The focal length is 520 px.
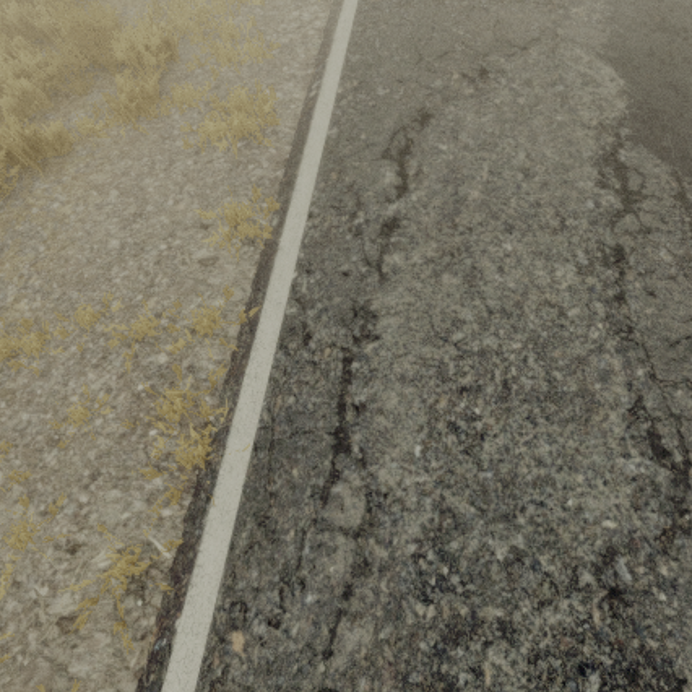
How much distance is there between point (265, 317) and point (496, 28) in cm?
388

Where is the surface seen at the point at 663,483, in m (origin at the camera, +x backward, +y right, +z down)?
(-2.64, 1.70, 0.73)

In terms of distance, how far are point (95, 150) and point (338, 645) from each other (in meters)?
4.71

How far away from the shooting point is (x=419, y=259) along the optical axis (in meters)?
3.67

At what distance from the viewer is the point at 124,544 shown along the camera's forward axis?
3.05m

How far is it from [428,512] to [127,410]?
6.83ft

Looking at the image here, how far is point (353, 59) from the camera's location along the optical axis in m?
5.13

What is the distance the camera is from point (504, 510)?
270 centimetres

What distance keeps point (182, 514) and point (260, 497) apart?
19.7 inches

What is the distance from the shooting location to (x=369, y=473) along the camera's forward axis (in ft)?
9.61

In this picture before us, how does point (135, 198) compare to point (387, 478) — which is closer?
point (387, 478)

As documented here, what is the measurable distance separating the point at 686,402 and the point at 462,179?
227 centimetres

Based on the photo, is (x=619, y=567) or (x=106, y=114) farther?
(x=106, y=114)

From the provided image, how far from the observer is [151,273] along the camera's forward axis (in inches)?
164

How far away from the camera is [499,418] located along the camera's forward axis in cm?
297

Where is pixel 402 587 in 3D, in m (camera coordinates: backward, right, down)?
(-2.60, 0.29, 1.21)

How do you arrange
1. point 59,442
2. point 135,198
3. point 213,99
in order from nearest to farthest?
point 59,442, point 135,198, point 213,99

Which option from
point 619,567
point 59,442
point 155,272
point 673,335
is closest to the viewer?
point 619,567

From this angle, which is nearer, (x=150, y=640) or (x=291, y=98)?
(x=150, y=640)

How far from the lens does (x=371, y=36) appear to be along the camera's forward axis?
5.30m

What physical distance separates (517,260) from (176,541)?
9.05 ft

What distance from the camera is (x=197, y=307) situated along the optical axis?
391 cm

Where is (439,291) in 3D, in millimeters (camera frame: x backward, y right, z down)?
(-3500, 650, -370)
